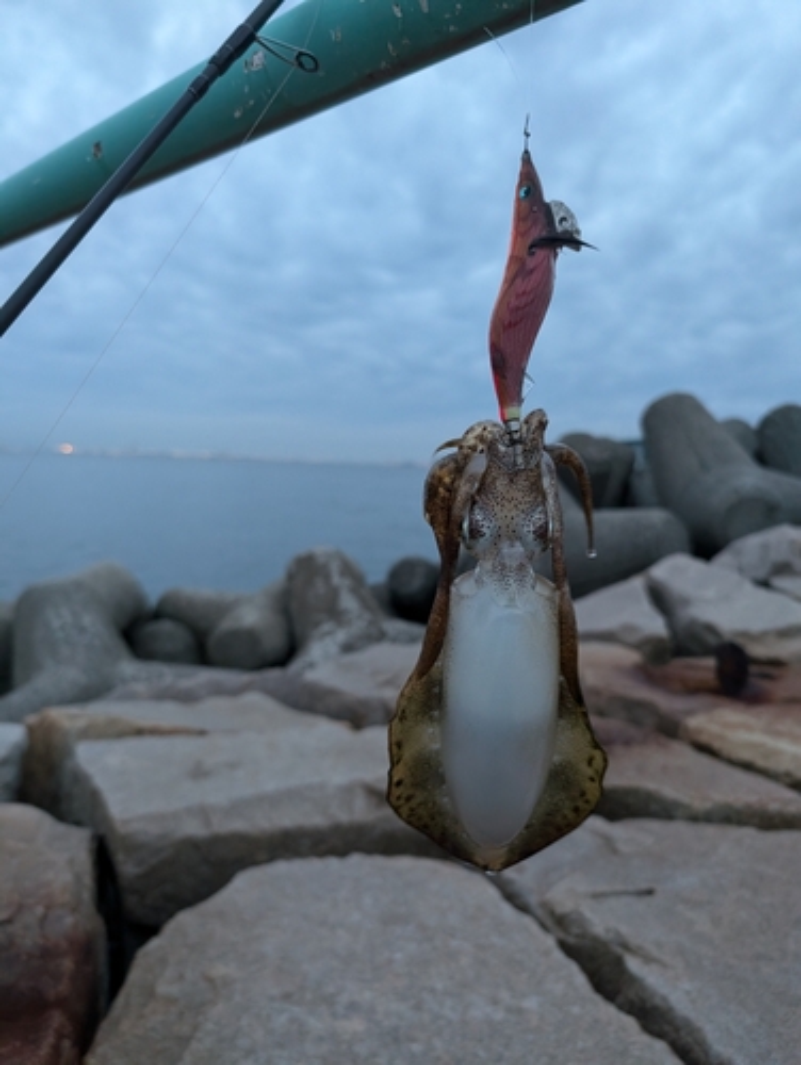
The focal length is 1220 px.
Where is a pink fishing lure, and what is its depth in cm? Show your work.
Pixel: (527, 284)
Edge pixels: (503, 420), (527, 133)
Apparent span = sqrt((527 - 503)^2 + (420 - 133)^2) = 288 px
Physical span ≈ 10.7 cm
Distance from the camera = focal length * physical span / apparent span = 1220 * 10.7 / 288 = 45.3 cm
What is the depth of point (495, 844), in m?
0.506
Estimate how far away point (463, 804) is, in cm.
50.1
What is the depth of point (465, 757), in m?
0.495
